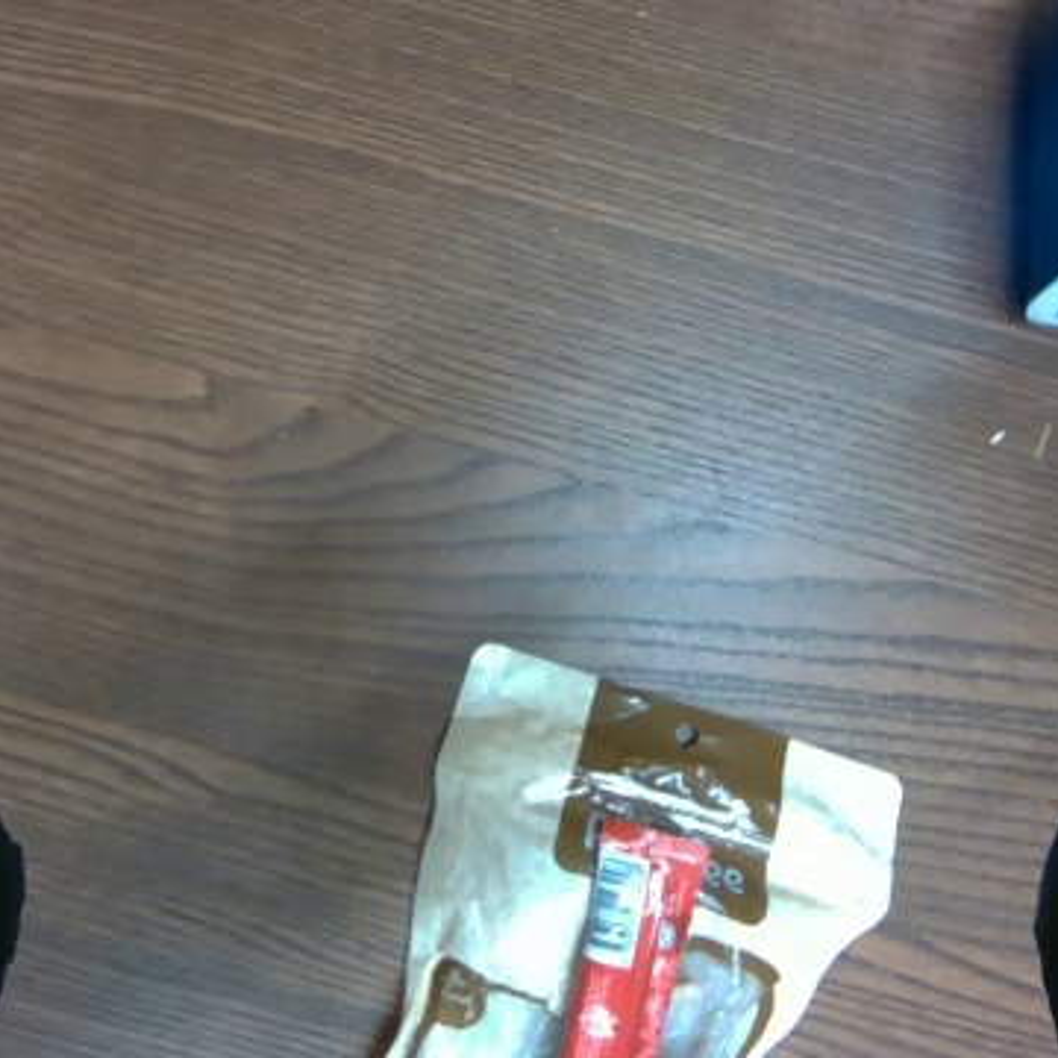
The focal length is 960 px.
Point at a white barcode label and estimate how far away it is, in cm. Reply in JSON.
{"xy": [618, 868], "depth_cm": 31.0}
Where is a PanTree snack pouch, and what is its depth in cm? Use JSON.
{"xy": [574, 750], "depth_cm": 32.7}
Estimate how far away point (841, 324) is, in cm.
34.0
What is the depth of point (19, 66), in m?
0.337
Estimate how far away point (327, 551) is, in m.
0.330
